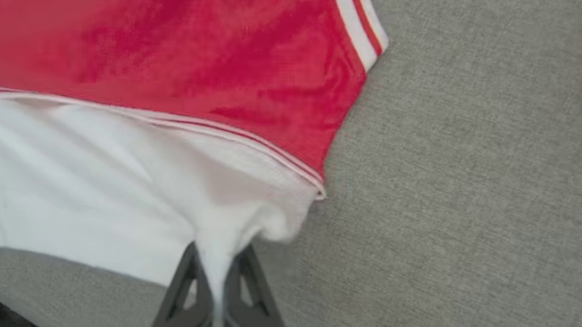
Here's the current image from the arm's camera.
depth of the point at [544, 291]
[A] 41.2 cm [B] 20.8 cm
[B]
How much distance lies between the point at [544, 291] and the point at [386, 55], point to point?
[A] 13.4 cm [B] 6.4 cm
[A]
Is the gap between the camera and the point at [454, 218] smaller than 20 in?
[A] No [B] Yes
[B]
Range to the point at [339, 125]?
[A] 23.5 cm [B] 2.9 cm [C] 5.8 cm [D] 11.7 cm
[A]
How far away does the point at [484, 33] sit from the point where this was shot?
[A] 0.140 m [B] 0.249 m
[B]
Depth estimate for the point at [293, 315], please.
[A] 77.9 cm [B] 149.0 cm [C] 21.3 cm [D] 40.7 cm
[C]
